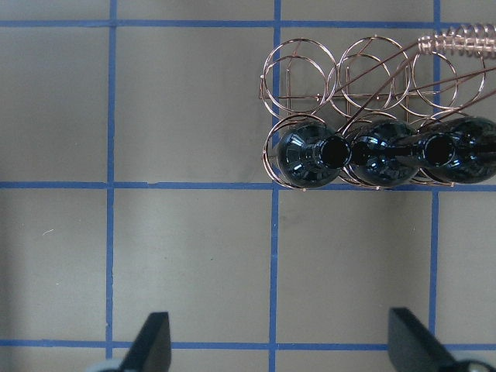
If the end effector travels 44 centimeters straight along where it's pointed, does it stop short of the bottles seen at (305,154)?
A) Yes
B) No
B
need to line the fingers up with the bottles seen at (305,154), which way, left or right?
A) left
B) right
B
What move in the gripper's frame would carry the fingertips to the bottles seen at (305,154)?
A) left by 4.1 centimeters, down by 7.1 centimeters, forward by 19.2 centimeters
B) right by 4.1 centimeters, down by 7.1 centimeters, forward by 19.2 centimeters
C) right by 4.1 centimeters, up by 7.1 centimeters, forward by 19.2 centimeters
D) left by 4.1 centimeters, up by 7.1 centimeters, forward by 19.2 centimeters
C
